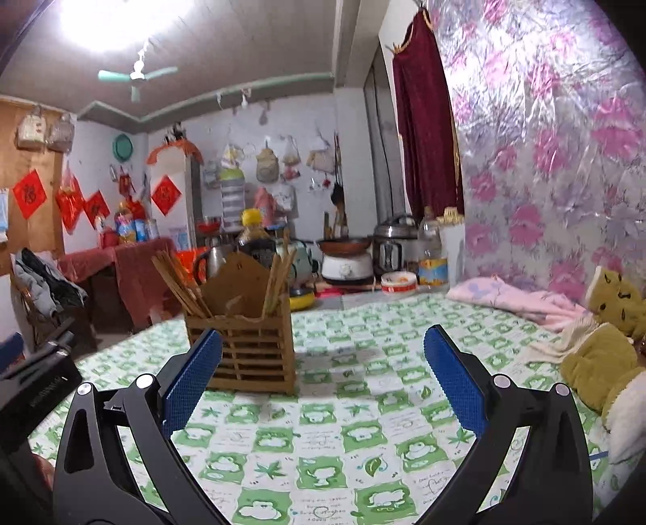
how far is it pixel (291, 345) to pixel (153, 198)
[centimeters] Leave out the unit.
273.7
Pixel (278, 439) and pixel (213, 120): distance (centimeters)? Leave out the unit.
311.0
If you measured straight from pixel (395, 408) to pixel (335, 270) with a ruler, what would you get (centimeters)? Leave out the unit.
78.8
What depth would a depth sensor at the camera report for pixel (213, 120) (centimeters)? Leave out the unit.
240.2
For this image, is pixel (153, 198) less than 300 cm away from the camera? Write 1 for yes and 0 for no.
1
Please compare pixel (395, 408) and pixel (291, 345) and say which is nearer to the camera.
pixel (395, 408)
